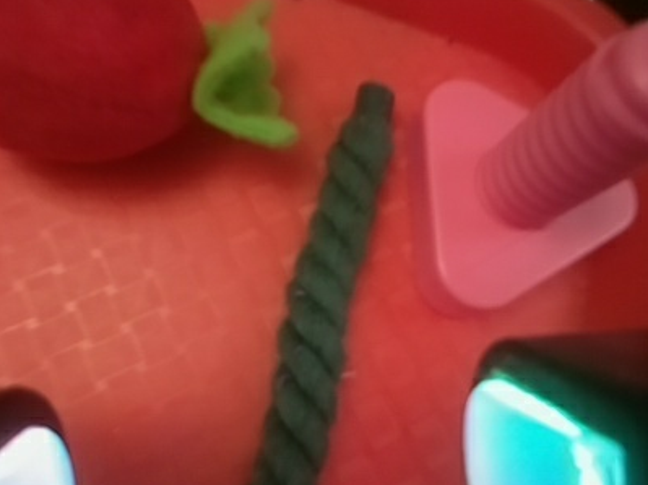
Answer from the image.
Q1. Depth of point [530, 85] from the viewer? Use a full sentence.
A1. The z-distance from the camera to point [530, 85] is 13.7 cm.

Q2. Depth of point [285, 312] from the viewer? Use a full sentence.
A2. The z-distance from the camera to point [285, 312] is 11.2 cm.

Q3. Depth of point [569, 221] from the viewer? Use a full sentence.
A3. The z-distance from the camera to point [569, 221] is 11.2 cm.

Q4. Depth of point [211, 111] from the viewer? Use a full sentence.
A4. The z-distance from the camera to point [211, 111] is 9.3 cm.

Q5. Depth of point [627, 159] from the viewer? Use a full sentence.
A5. The z-distance from the camera to point [627, 159] is 8.1 cm.

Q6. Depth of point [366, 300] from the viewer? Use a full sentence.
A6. The z-distance from the camera to point [366, 300] is 11.5 cm.

